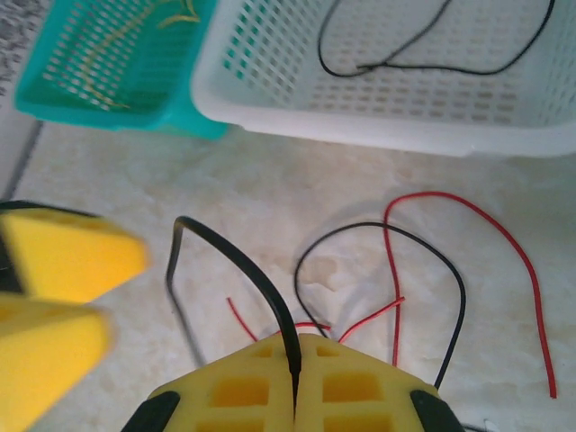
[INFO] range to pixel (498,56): 27.2 cm
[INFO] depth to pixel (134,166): 43.5 cm
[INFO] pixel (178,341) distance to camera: 34.2 cm
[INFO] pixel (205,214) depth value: 36.7 cm
